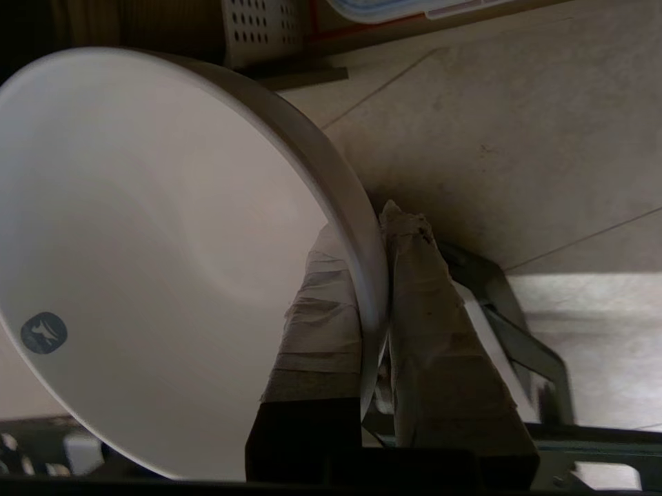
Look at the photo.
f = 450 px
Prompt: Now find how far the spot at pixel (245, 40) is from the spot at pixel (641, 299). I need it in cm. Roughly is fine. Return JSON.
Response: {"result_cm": 62}

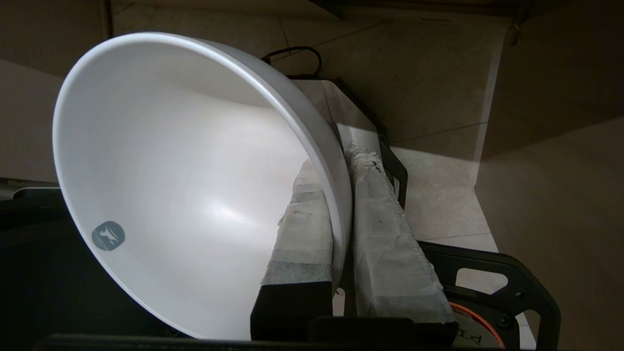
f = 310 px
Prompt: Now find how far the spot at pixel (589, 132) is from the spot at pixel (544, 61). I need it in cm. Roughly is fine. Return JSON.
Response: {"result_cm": 20}

